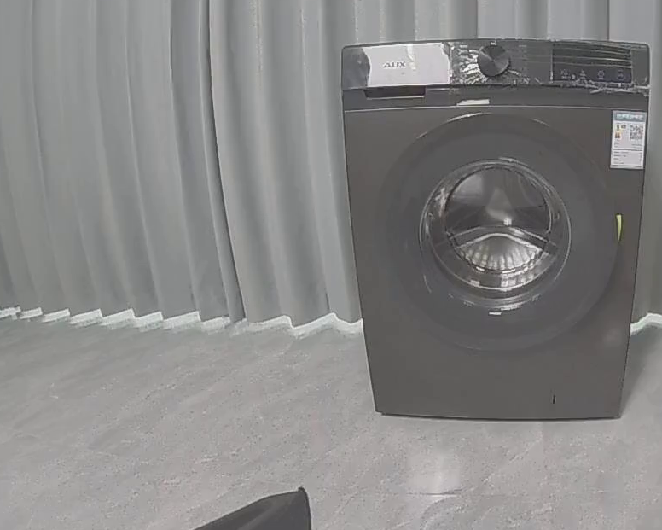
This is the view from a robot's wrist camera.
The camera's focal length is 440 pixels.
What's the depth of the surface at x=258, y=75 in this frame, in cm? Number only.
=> 145.0
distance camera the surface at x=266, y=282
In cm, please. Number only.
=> 170.1
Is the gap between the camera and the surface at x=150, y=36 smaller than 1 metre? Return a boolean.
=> False
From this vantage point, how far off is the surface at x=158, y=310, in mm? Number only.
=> 1940
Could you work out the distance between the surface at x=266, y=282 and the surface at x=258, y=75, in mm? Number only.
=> 716
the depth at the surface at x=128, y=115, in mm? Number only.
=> 1687
